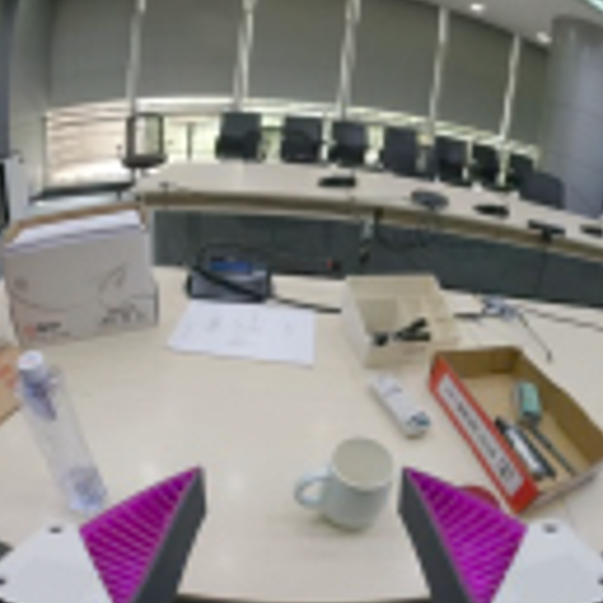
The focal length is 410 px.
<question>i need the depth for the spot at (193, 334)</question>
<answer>Depth: 32.5 in.</answer>
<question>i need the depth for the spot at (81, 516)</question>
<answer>Depth: 16.7 in.</answer>
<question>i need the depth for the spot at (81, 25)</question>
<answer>Depth: 146.5 in.</answer>
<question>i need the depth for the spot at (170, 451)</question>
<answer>Depth: 21.8 in.</answer>
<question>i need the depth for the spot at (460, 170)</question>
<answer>Depth: 205.6 in.</answer>
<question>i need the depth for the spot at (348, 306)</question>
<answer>Depth: 33.1 in.</answer>
